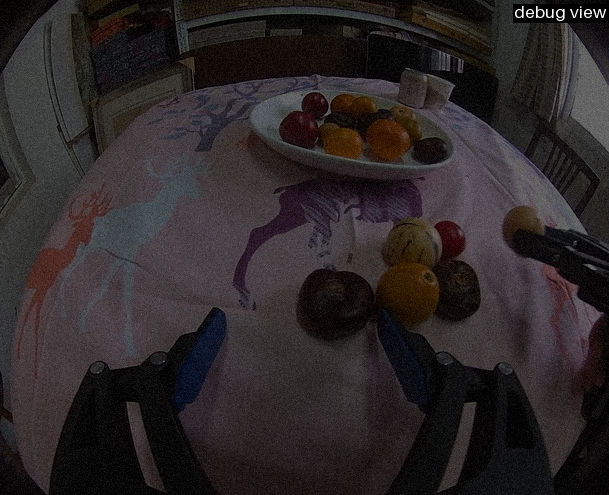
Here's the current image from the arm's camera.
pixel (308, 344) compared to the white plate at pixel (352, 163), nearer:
pixel (308, 344)
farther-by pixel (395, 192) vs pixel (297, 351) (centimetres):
8.3
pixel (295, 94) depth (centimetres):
30.6
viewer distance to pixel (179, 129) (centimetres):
31.1
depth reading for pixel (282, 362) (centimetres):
11.7
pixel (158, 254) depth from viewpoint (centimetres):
15.7
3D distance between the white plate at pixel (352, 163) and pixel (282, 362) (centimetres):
15.0
